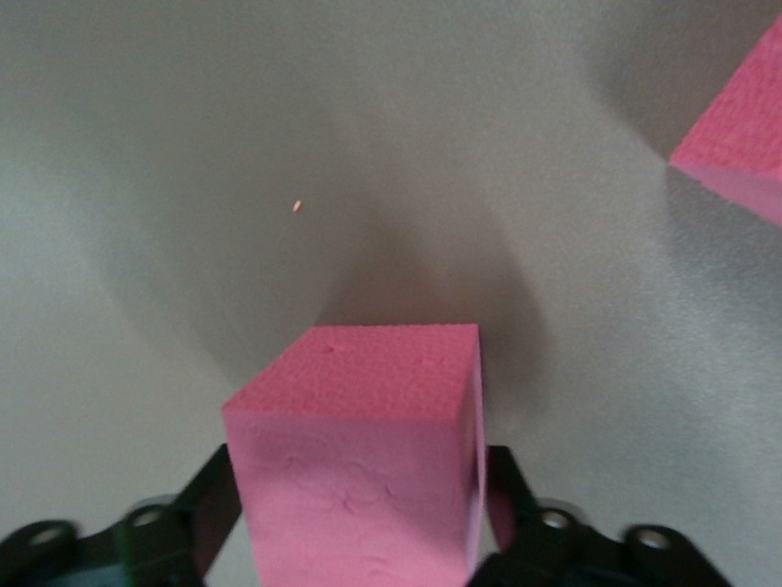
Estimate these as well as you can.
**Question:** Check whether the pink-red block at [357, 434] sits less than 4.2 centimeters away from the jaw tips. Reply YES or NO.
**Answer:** NO

